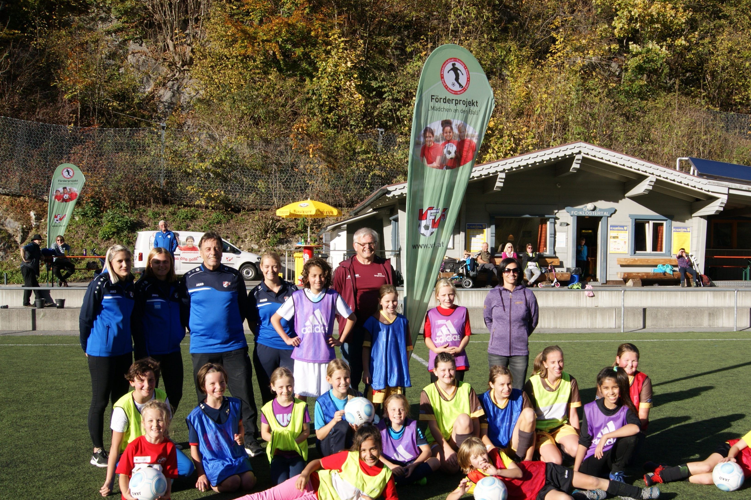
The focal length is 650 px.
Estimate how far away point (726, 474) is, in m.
4.52
